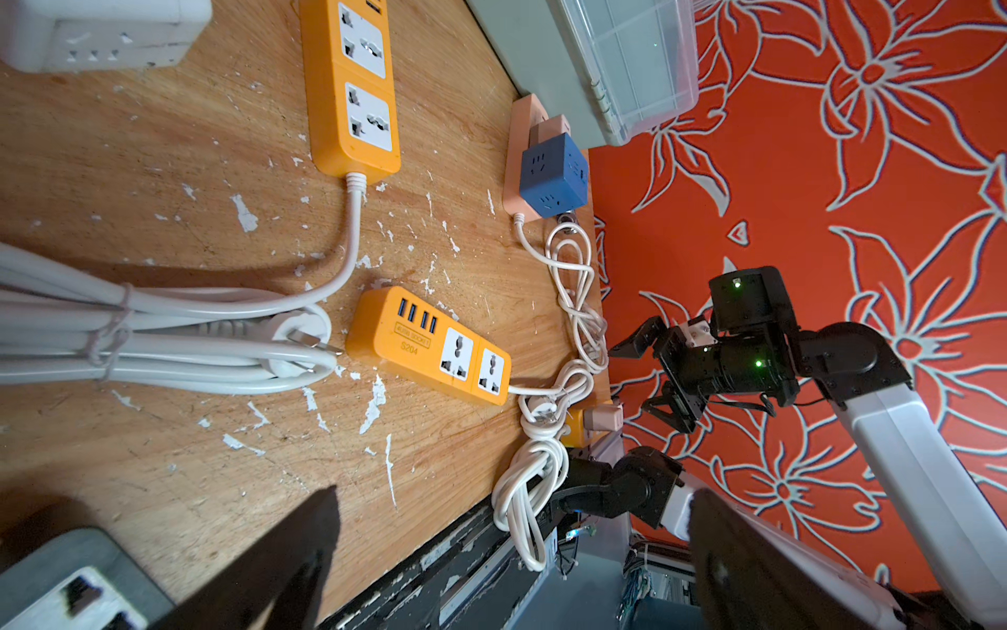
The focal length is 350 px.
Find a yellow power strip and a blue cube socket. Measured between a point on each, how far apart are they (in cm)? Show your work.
Yellow power strip: pixel (404, 337), depth ≈ 24.6 cm
Blue cube socket: pixel (554, 165), depth ≈ 38.1 cm
Difference across the image ≈ 20.3 cm
Depth difference = 38.1 - 24.6 = 13.5 cm
Total distance = √(difference across the image² + depth difference²) = √(20.3² + 13.5²) = 24.4 cm
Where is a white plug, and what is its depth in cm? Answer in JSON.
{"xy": [96, 44], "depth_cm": 13.6}
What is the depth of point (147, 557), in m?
0.154
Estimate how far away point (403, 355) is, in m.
0.244
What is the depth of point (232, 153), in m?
0.194
